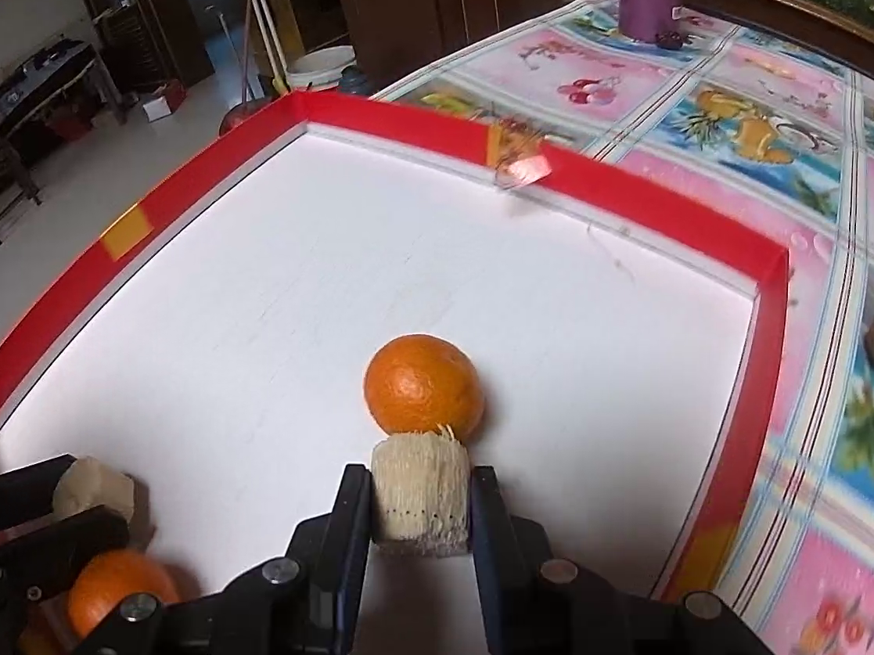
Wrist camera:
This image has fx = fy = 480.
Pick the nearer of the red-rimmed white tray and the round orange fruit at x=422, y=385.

The round orange fruit

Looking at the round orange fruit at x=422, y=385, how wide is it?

3.1 cm

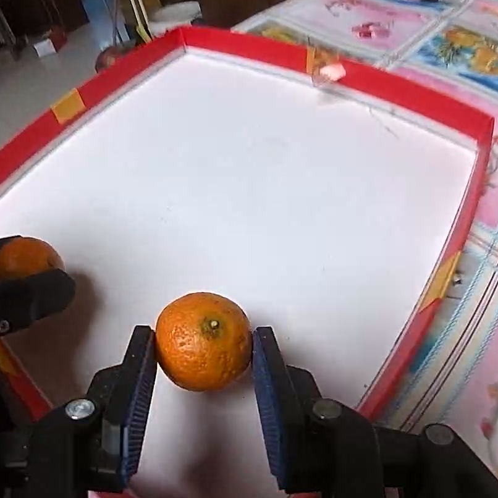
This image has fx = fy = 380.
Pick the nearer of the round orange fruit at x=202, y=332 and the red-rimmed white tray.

The round orange fruit

